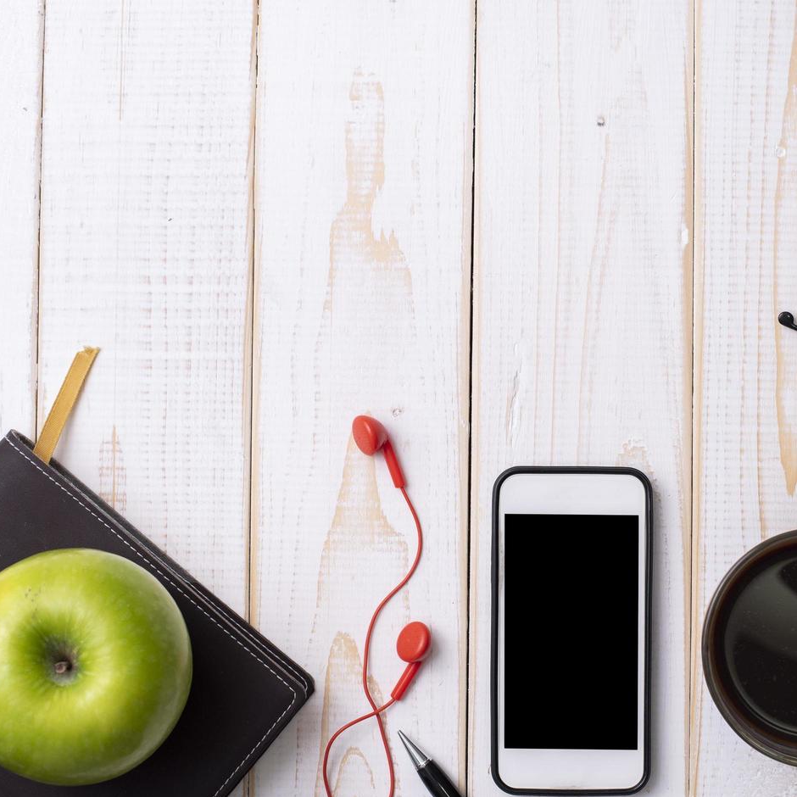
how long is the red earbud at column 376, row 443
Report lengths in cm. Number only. 3.2
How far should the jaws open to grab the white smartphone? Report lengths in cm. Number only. 5.9
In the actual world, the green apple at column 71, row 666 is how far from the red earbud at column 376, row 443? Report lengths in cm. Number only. 13.0
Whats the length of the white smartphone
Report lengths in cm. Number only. 12.4
